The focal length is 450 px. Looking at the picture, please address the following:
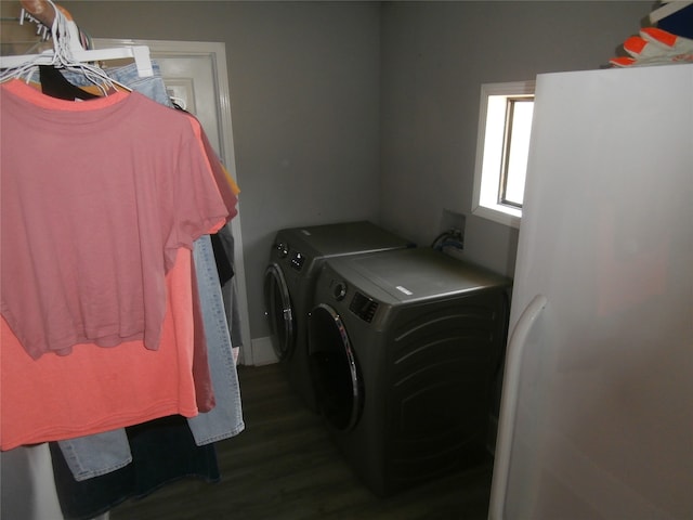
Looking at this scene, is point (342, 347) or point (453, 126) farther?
point (453, 126)

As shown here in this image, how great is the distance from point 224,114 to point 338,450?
6.37ft

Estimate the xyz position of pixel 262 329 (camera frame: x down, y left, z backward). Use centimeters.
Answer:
(48, 57, -309)

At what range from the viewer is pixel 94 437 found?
1.09 metres

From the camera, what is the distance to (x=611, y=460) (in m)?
0.82

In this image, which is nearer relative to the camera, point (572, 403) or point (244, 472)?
point (572, 403)

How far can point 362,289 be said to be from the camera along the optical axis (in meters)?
1.80

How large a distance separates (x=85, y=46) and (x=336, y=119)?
1.91m

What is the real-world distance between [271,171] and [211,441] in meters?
1.94

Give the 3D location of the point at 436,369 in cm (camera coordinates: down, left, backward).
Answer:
(44, -37, -183)

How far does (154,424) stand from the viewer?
122cm

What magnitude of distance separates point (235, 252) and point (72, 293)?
1.96 metres

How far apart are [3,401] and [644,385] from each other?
46.9 inches

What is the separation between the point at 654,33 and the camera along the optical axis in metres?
1.01

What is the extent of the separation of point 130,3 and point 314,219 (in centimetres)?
153

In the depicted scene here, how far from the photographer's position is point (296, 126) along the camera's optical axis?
279 cm

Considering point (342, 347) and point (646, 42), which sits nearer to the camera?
point (646, 42)

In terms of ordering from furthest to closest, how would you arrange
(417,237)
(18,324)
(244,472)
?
(417,237) → (244,472) → (18,324)

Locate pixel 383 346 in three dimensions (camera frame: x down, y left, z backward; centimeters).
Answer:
(32, -14, -167)

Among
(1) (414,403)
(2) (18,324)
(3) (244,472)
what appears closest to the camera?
(2) (18,324)

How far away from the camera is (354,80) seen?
9.32 feet

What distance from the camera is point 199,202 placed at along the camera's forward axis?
0.96 meters

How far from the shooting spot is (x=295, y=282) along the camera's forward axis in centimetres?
235
